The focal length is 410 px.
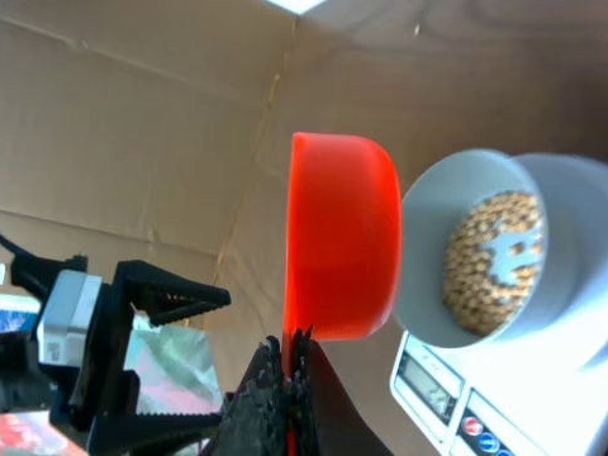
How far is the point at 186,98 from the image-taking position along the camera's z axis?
2.972ft

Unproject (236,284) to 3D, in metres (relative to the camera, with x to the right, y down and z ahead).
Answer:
(-0.149, 0.123, 0.889)

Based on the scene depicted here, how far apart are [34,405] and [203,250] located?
30.52 inches

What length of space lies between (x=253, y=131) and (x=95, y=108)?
0.352 m

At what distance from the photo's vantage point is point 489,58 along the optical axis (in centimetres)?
37.2

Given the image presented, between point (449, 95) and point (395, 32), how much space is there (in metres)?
0.171

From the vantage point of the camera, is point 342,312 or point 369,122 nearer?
point 342,312

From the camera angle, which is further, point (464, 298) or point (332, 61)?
point (332, 61)

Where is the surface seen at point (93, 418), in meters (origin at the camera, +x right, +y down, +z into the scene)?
(-0.133, 0.120, 0.249)

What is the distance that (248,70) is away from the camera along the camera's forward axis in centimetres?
93.0

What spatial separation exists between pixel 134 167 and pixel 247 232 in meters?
0.302

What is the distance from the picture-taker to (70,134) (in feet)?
2.803

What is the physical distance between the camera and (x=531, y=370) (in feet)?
0.806

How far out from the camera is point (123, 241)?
96.5cm

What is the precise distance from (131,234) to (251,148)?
357 millimetres

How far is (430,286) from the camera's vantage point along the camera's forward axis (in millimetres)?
299

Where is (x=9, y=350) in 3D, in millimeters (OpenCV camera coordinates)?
(-200, 83, 265)

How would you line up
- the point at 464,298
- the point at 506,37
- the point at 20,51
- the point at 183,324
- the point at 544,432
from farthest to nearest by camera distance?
the point at 183,324, the point at 20,51, the point at 506,37, the point at 464,298, the point at 544,432

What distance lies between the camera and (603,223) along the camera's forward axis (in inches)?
8.63

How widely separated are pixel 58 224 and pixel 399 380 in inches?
33.80

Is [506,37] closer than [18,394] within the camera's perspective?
No

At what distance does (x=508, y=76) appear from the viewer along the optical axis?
349mm

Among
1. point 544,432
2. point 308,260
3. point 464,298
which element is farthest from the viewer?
point 464,298
